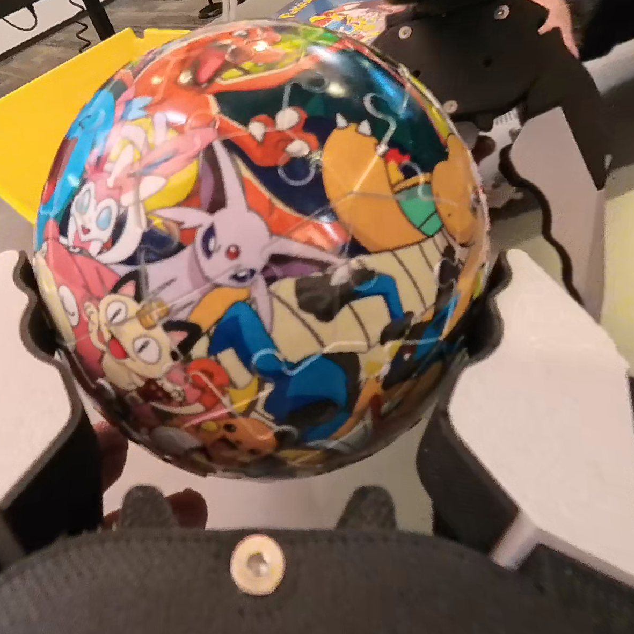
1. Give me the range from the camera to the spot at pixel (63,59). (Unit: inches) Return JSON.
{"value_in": 117.9}
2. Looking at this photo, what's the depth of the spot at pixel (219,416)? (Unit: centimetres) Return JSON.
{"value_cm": 8.7}
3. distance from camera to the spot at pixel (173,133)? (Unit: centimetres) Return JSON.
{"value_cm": 7.5}
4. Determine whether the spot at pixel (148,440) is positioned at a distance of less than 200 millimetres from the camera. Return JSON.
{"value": true}
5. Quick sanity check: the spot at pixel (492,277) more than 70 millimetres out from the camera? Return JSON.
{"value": true}
